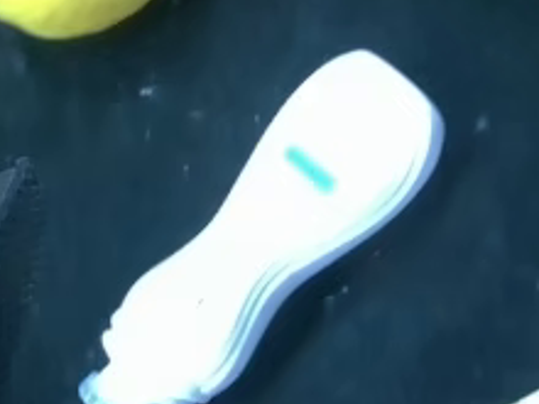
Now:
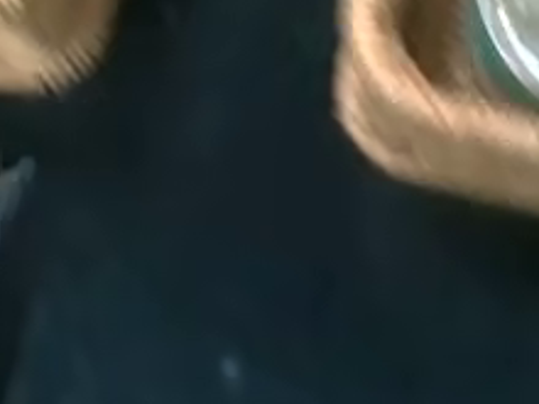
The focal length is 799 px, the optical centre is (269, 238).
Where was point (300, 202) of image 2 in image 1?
out of view
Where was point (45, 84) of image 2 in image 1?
out of view
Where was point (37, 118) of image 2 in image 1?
out of view
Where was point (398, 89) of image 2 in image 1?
out of view
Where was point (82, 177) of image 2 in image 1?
out of view
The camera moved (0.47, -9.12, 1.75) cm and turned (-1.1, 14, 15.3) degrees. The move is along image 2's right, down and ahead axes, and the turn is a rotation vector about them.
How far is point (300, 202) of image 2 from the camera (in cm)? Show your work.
Match in image 1: out of view, so can't triangulate
Estimated depth ≈ 24.9 cm
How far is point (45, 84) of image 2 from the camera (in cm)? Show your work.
Match in image 1: out of view, so can't triangulate
Estimated depth ≈ 25.5 cm
